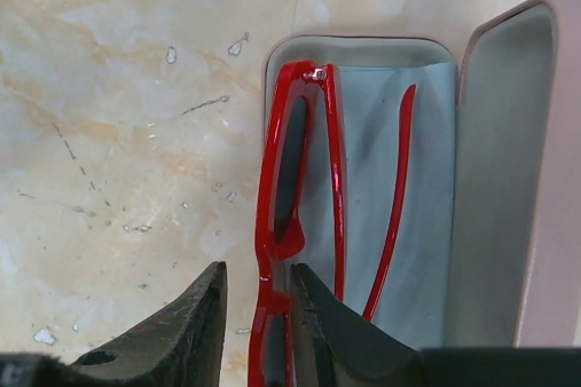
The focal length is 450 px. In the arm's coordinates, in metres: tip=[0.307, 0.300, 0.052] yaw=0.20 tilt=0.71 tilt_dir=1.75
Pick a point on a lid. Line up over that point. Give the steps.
Lid: at (536, 265)
Where the gripper would land: (259, 269)
Offset right in the image ≈ 0.061 m
Offset up in the image ≈ 0.016 m
Image right, in the arm's axes = (cos(yaw), sin(yaw)) = (cos(0.20), sin(0.20)) = (0.980, 0.199)
Image up, in the arm's axes = (-sin(yaw), cos(yaw)) = (-0.199, 0.980)
Move = offset right × image right + offset up × image up = 0.061 × (0.980, 0.199) + 0.016 × (-0.199, 0.980) = (0.057, 0.028) m
New position = tip + move = (0.307, 0.300) + (0.057, 0.028) = (0.364, 0.328) m
Distance to move = √(0.057² + 0.028²) = 0.064 m
Lined up before the move (within 0.02 m)? 0.064 ≥ 0.02, so no
